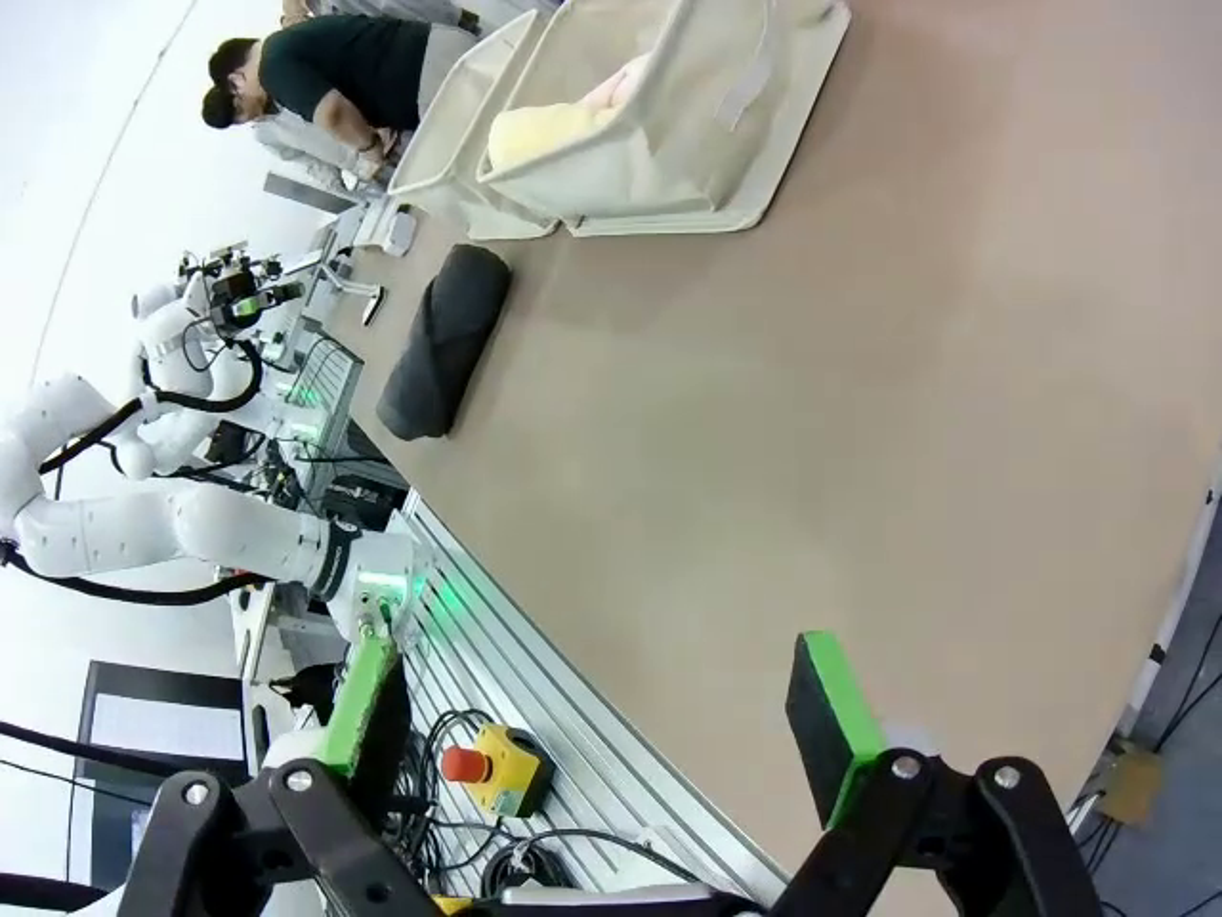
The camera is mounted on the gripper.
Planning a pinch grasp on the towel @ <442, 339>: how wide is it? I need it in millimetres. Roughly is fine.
80 mm

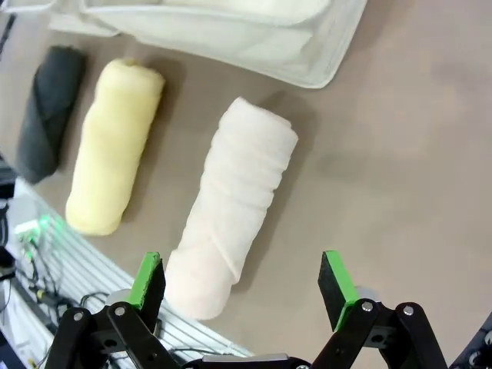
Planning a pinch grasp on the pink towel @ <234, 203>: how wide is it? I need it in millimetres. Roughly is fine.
66 mm

